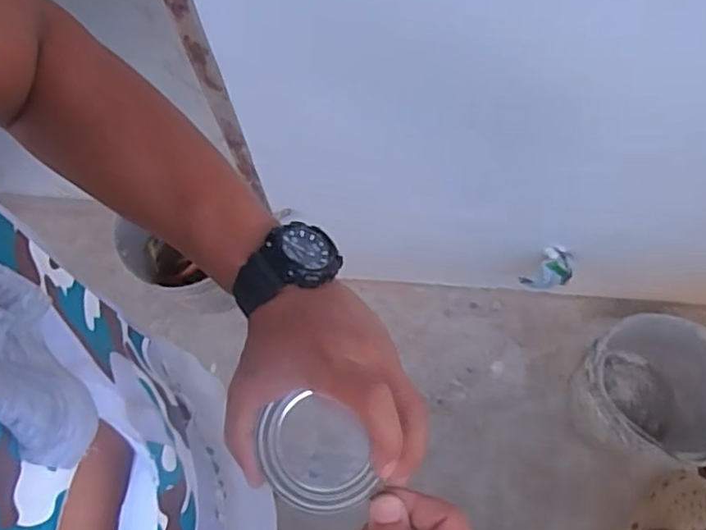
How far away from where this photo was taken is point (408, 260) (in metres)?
1.336

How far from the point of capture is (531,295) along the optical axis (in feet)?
4.887

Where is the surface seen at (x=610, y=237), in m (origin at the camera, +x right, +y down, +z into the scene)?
(0.468, -0.049, 1.137)

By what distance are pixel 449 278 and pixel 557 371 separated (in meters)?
0.324

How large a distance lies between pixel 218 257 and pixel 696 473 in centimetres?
131.5

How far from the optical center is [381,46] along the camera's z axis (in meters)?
0.740

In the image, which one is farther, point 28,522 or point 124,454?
point 124,454

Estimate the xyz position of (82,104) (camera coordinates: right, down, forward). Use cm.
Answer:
(-16.6, -9.8, 39.2)

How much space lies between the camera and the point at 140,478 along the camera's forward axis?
0.306 m

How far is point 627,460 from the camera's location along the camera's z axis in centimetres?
134.9

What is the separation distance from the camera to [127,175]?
411 millimetres

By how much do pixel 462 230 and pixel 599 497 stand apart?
0.664 m

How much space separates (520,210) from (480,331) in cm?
46.5

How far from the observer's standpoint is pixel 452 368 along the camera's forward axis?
144.8 centimetres

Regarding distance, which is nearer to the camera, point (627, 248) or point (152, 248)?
point (627, 248)

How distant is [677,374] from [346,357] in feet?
3.817

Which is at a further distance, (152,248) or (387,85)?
(152,248)

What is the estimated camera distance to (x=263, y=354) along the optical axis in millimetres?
366

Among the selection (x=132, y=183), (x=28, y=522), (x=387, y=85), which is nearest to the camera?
(x=28, y=522)

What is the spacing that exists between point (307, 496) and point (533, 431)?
1.130m

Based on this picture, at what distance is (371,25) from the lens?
0.706 meters

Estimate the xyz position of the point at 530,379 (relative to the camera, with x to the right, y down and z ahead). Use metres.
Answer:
(0.407, 0.263, 1.424)

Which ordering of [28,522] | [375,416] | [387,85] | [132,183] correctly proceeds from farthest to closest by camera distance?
[387,85] > [132,183] > [375,416] > [28,522]
